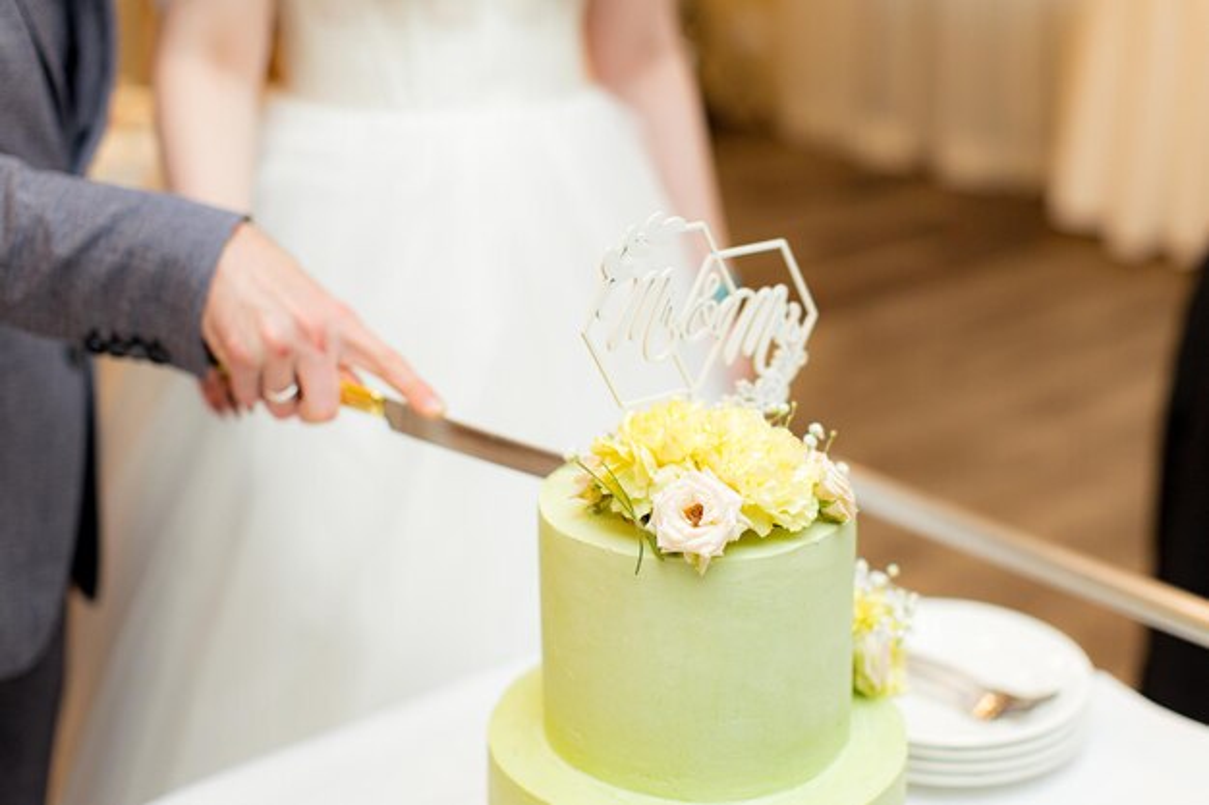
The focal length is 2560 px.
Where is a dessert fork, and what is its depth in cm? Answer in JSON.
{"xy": [970, 690], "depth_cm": 164.9}
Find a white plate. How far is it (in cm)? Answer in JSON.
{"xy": [993, 665], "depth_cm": 168.6}
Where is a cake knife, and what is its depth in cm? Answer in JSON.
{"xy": [450, 433], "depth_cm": 163.4}
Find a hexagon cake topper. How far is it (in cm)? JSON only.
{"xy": [696, 319], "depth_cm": 150.5}
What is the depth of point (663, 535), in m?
1.37
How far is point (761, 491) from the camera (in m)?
1.39
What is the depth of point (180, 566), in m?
2.12
